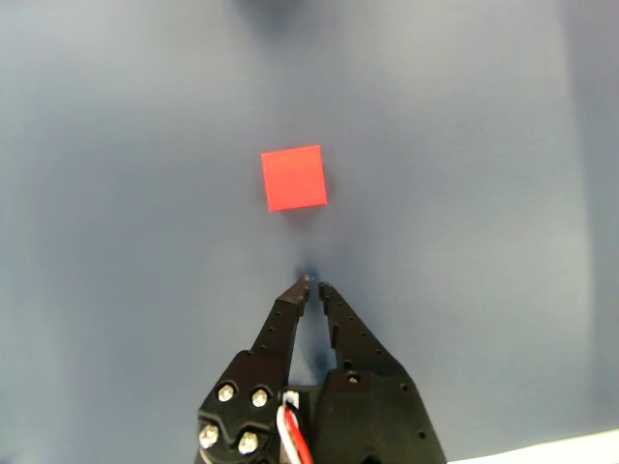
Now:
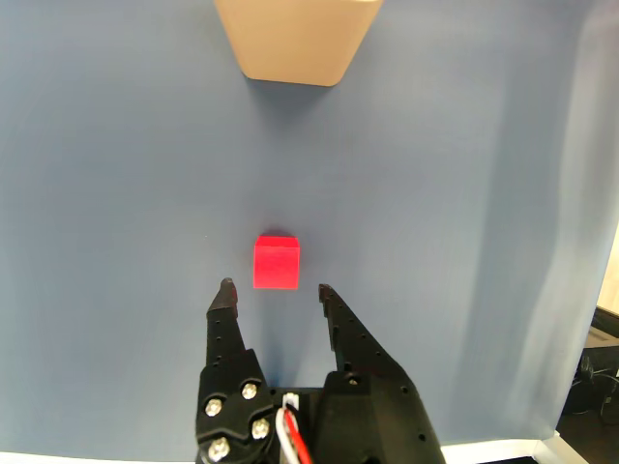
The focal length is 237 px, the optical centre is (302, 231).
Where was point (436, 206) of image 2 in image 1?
[505, 103]
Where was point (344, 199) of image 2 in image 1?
[376, 125]
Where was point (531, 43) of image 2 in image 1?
out of view
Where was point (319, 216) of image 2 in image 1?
[348, 153]
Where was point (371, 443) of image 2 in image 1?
on the gripper
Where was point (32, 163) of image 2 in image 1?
[30, 171]
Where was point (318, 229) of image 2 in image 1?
[351, 171]
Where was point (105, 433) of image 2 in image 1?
out of view
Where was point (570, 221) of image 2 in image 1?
out of view
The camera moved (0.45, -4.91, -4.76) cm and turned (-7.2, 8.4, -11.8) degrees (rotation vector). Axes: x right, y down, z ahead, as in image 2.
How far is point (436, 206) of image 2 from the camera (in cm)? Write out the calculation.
In image 1: (505, 103)
Lens distortion: small
With the camera's turn undone = (505, 103) rotated by (7.2, -8.4, 11.8) degrees = (484, 120)
Disparity in y = 120 - 206 = -86 px
Pixels from centre = 120 - 231 = -111 px
Depth = (focal length * move down - pixels from centre * move ahead) / disparity = (237 * (-4.91) - (-111) * (-4.76)) / (-86) = (-1163.67 - 528.36) / (-86) = -1692.03 / (-86) = 19.7 cm
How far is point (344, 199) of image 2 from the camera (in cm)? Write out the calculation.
In image 1: (376, 125)
Lens distortion: small
With the camera's turn undone = (376, 125) rotated by (7.2, -8.4, 11.8) degrees = (366, 107)
Disparity in y = 107 - 199 = -92 px
Pixels from centre = 107 - 231 = -124 px
Depth = (focal length * move down - pixels from centre * move ahead) / disparity = (237 * (-4.91) - (-124) * (-4.76)) / (-92) = (-1163.67 - 590.24) / (-92) = -1753.91 / (-92) = 19.1 cm
